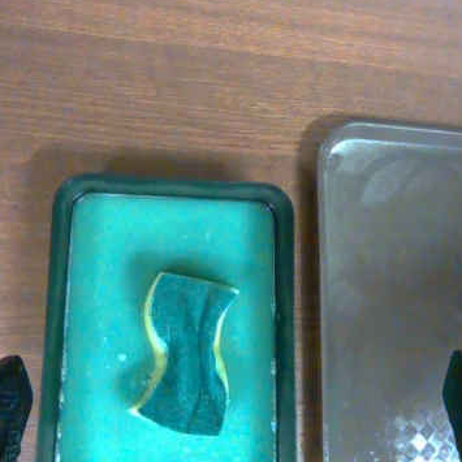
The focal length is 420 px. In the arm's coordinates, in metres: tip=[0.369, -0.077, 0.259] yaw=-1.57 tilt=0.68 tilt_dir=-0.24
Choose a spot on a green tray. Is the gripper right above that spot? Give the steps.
Green tray: pixel (87, 184)
Where the gripper would land: (179, 332)
Gap right in the picture: about -0.078 m
Gap up in the picture: about 0.116 m
Picture right, in the arm's axes = (cos(yaw), sin(yaw)) = (cos(-1.57), sin(-1.57)) = (0.001, -1.000)
Picture up, in the arm's axes = (-sin(yaw), cos(yaw)) = (1.000, 0.001)
Move = gap right * picture right + gap up * picture up = -0.078 * (0.001, -1.000) + 0.116 * (1.000, 0.001) = (0.116, 0.078) m
New position = tip + move = (0.369, -0.077) + (0.116, 0.078) = (0.485, 0.001) m
Distance to move = sqrt(0.116^2 + 0.078^2) = 0.140 m
Lined up (within 0.02 m)? 0.140 >= 0.02, so no
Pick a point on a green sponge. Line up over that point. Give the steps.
Green sponge: pixel (182, 402)
Where the gripper would land: (179, 332)
Gap right in the picture: about 0.005 m
Gap up in the picture: about -0.052 m
Picture right, in the arm's axes = (cos(yaw), sin(yaw)) = (cos(-1.57), sin(-1.57)) = (0.001, -1.000)
Picture up, in the arm's axes = (-sin(yaw), cos(yaw)) = (1.000, 0.001)
Move = gap right * picture right + gap up * picture up = 0.005 * (0.001, -1.000) + (-0.052) * (1.000, 0.001) = (-0.052, -0.005) m
New position = tip + move = (0.369, -0.077) + (-0.052, -0.005) = (0.317, -0.082) m
Distance to move = sqrt((-0.052)^2 + (-0.005)^2) = 0.052 m
Lined up already (within 0.02 m)? 0.052 >= 0.02, so no
